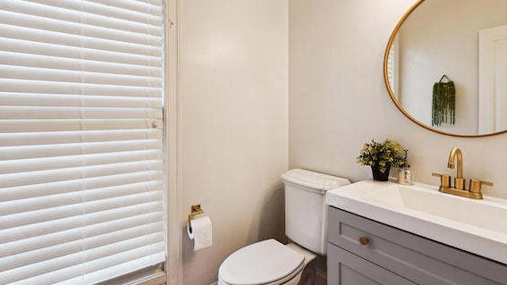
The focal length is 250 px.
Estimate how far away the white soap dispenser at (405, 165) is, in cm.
130.2
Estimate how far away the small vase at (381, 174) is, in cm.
135.8
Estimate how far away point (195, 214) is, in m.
1.541
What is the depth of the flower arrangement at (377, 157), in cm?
135.1
